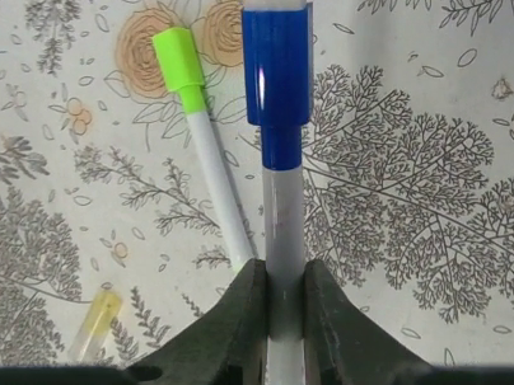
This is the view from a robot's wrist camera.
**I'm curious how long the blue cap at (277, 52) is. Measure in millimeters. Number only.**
32

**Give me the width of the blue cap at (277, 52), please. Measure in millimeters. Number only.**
13

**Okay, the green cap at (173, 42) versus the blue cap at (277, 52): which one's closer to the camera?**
blue cap

